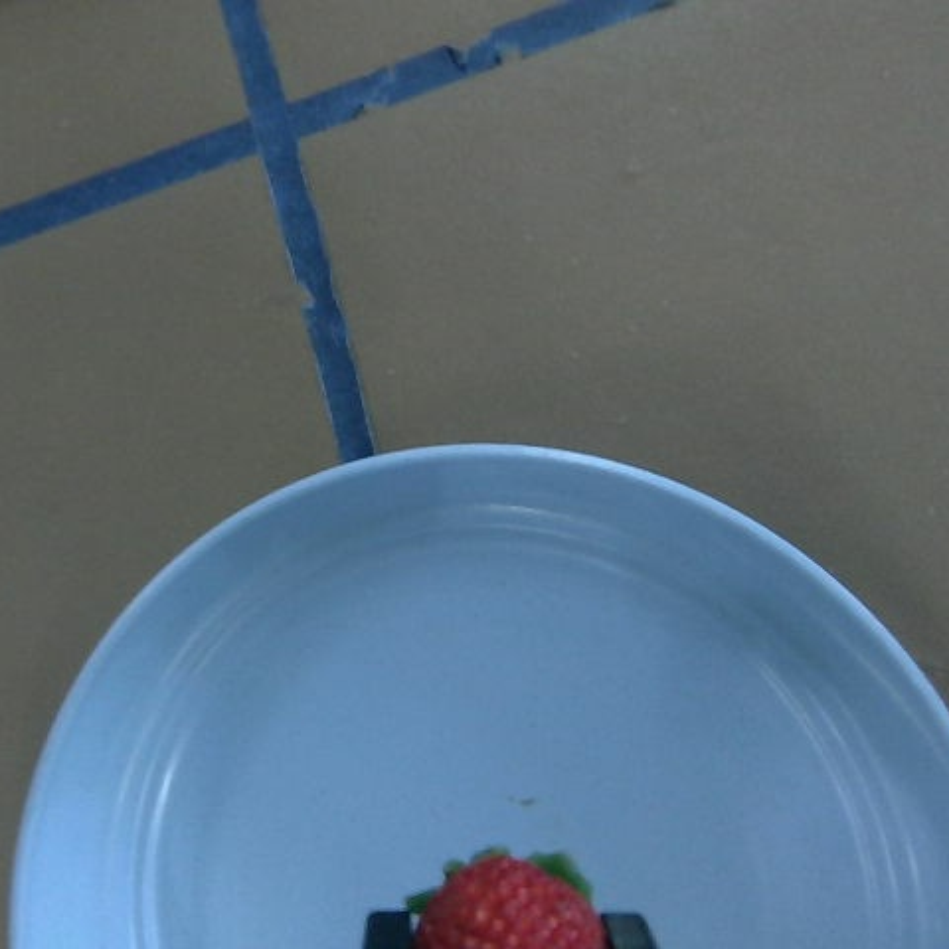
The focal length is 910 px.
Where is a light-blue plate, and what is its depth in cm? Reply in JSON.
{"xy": [437, 653], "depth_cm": 20.7}
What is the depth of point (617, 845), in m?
0.197
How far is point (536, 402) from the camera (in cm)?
21.2
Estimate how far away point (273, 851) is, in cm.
21.1
